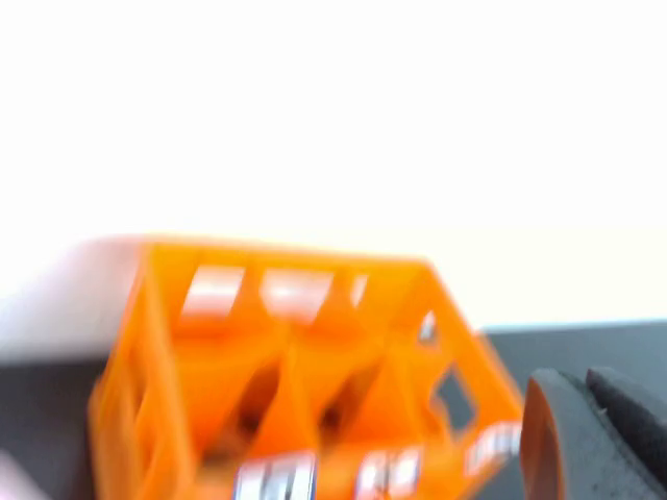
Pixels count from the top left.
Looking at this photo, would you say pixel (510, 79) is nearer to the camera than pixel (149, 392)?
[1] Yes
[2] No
2

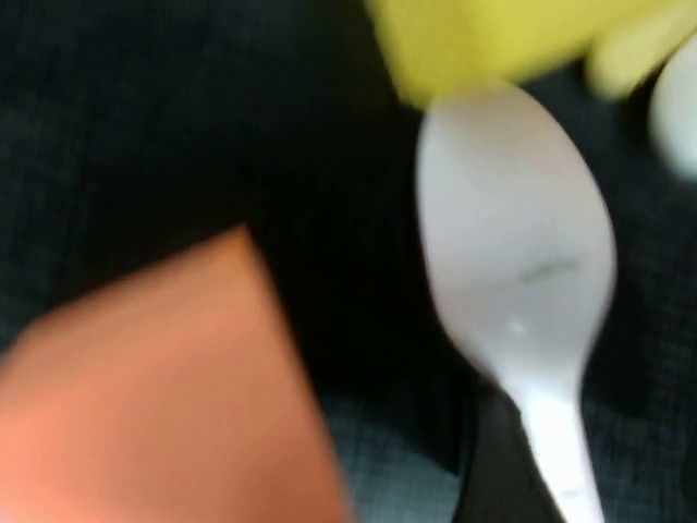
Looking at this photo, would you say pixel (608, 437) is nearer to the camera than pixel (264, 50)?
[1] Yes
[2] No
2

